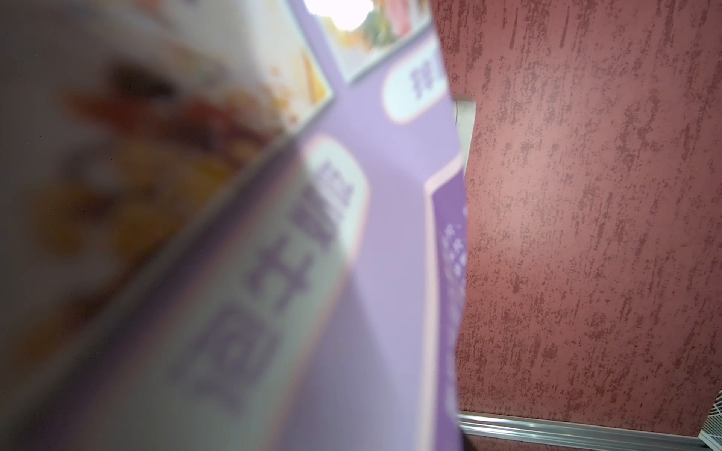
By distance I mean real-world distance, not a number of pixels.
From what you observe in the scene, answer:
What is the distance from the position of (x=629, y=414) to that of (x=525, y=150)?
0.675 meters

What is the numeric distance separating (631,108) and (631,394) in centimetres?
61.8

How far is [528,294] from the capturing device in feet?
1.902

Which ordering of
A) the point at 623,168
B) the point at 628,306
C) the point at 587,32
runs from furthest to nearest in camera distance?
the point at 628,306 > the point at 623,168 > the point at 587,32

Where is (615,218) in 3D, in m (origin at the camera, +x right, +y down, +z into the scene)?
(0.534, -0.005, 0.520)

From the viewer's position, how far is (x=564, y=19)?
1.502ft

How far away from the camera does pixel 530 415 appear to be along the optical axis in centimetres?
65.5

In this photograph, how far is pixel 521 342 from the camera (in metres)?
0.610

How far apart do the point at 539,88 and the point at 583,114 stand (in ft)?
0.322

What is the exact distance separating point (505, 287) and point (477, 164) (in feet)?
0.904

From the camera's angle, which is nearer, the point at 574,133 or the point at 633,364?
the point at 574,133

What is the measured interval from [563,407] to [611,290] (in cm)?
31.2

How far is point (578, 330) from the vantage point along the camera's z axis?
0.586 m

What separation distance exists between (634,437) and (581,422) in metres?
0.115

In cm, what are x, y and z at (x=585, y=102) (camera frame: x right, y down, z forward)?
(43.7, -21.0, 48.1)

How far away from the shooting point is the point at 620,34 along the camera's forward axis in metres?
0.453

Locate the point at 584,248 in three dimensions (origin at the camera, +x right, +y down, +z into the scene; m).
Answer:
(0.490, 0.057, 0.541)

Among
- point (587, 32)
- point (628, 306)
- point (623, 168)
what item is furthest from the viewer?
point (628, 306)

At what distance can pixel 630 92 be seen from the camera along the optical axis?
47.0 centimetres

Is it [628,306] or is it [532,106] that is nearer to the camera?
[532,106]

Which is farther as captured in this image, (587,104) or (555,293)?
(555,293)

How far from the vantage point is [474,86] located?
0.496m

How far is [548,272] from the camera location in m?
0.562
